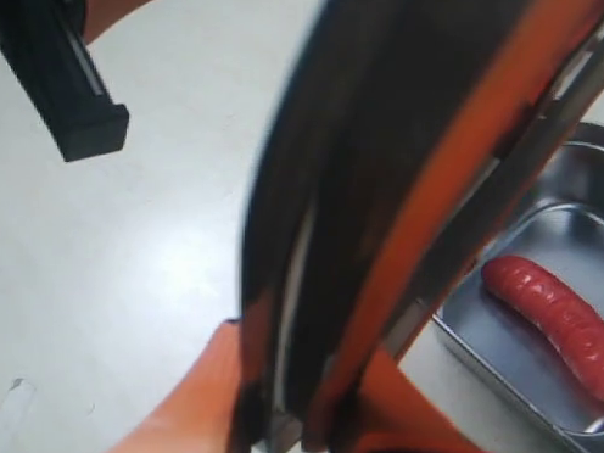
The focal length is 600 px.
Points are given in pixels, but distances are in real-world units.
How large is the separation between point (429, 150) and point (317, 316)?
2.7 centimetres

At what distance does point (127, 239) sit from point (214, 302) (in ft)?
0.336

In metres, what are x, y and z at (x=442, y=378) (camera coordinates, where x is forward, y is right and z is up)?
(0.338, 0.078, -0.084)

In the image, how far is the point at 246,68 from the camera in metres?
0.553

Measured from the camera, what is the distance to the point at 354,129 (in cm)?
6.4

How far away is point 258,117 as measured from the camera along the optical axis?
50.9cm

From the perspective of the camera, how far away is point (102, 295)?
17.12 inches

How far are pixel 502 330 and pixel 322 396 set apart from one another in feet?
0.930

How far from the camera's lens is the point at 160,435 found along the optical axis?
0.074 meters

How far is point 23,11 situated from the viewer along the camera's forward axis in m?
0.185

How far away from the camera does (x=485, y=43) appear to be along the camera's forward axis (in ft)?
0.196

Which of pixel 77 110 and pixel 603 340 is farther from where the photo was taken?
pixel 603 340

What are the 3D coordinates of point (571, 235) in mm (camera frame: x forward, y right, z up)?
(368, 163, -5)

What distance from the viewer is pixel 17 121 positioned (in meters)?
0.592

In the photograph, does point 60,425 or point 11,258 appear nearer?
point 60,425

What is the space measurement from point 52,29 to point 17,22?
0.012 meters

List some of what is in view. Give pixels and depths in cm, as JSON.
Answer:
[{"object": "sausage", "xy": [560, 324], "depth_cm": 31.9}]

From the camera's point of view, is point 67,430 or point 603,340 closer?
point 603,340
